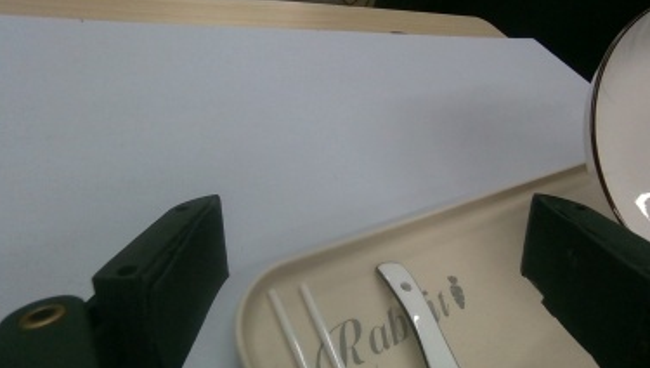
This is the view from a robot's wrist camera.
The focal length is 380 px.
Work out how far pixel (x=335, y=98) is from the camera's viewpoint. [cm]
It's 30.9 centimetres away.
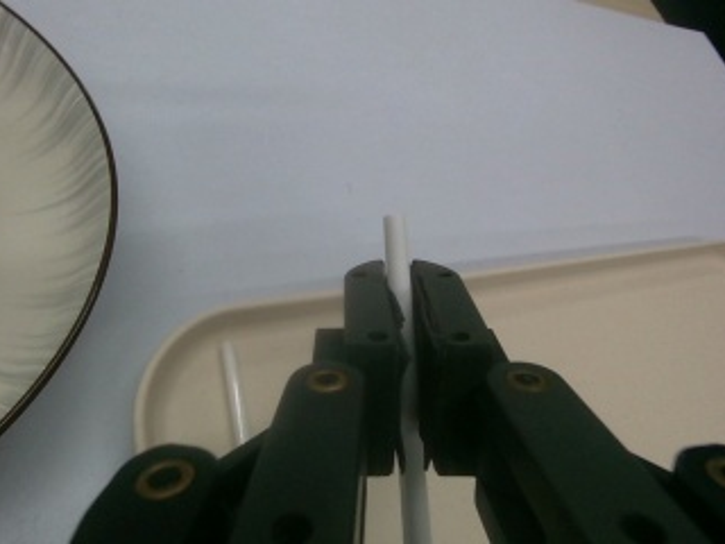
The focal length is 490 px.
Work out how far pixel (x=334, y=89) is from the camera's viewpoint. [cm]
It's 23.7 centimetres away.
